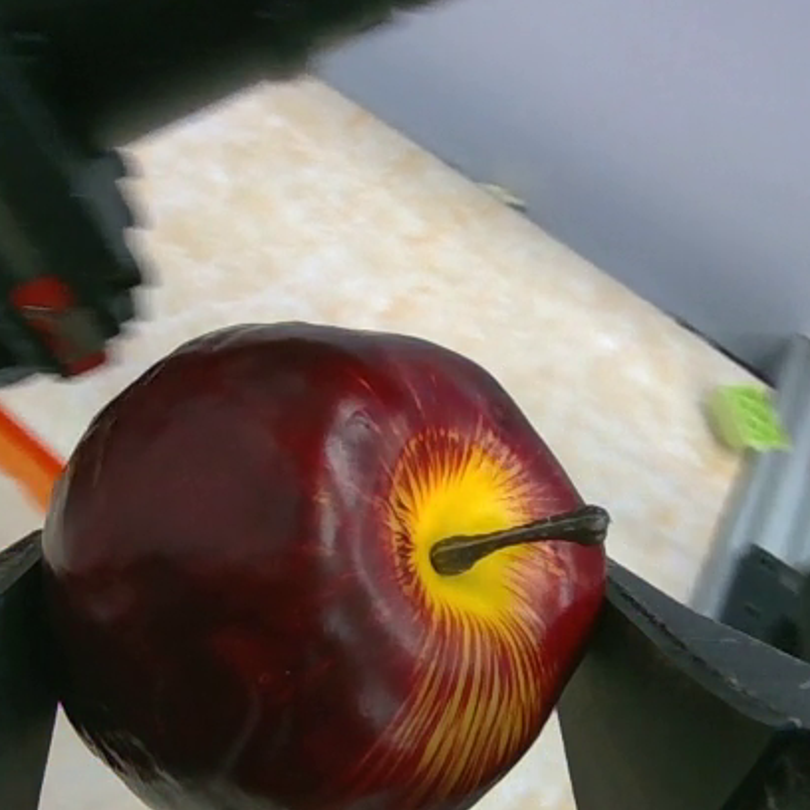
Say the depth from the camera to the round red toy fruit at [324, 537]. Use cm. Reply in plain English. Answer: The distance between the lens and the round red toy fruit at [324, 537] is 8.9 cm.
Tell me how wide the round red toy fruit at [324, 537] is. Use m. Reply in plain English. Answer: To fit around the round red toy fruit at [324, 537], the fingers should spread 0.067 m.
